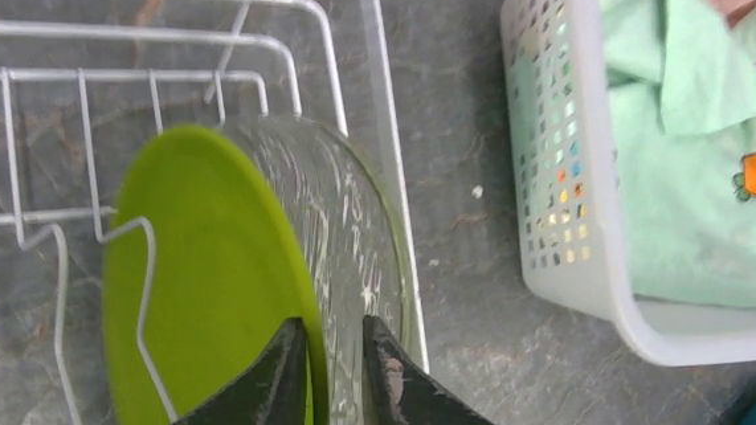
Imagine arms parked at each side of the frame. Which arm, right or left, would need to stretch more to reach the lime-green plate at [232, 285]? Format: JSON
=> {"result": "right"}
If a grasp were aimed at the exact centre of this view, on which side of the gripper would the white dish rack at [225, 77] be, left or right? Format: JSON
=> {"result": "left"}
